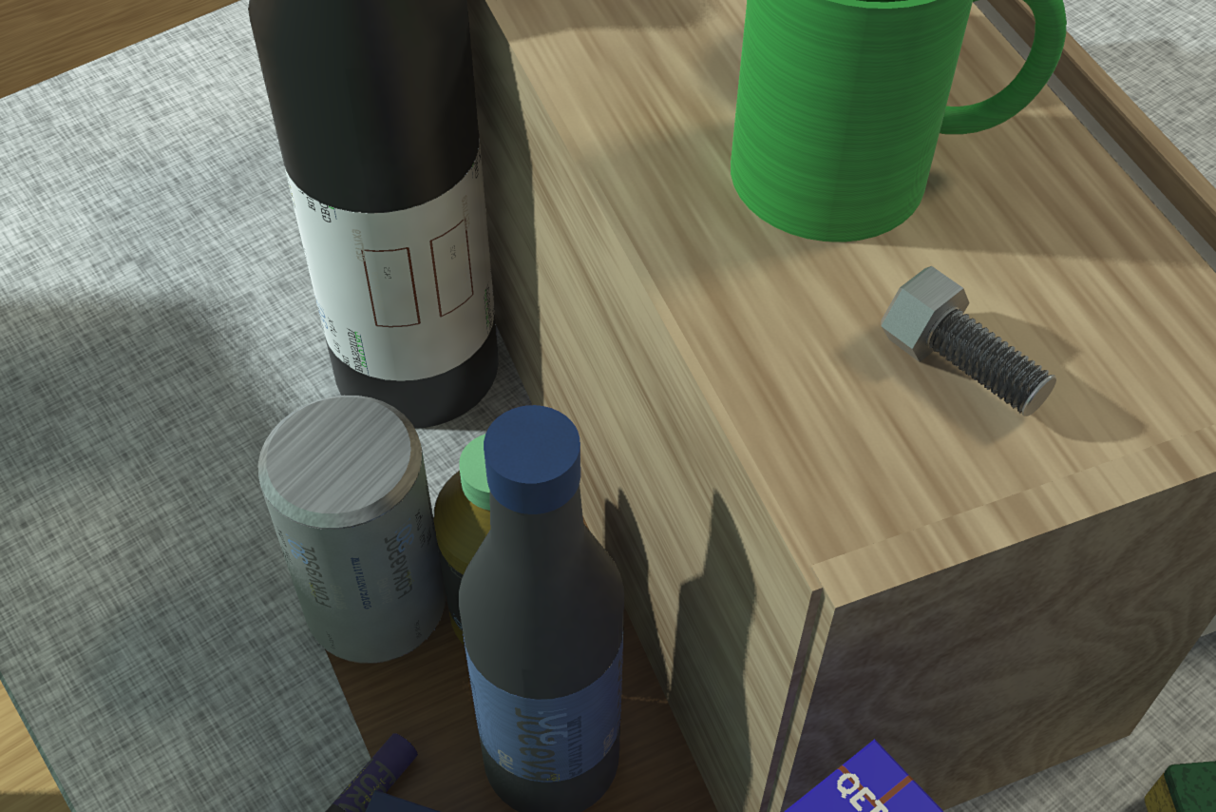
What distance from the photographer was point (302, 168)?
0.59 meters

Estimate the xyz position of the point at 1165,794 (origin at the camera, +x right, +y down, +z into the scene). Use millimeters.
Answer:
(232, 161, 580)

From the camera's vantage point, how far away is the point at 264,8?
1.790 ft

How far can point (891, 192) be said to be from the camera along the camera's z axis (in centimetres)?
47.3

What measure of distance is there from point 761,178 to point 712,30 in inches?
4.17

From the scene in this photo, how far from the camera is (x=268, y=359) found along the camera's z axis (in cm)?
75.1

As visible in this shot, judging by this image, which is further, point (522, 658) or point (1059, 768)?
point (1059, 768)

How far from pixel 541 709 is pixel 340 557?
110 mm

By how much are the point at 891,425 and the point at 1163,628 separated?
6.59 inches

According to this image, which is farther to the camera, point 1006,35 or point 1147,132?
point 1006,35

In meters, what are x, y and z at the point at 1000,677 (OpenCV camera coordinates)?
(0.140, 0.096, 0.496)

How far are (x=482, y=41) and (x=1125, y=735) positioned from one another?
41.4 centimetres

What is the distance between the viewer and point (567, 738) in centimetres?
53.5

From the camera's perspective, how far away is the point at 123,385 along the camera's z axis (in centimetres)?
74.0

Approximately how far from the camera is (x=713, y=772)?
0.58 m

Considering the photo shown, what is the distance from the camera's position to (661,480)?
52.6 cm

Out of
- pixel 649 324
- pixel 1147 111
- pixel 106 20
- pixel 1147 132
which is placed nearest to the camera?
pixel 649 324
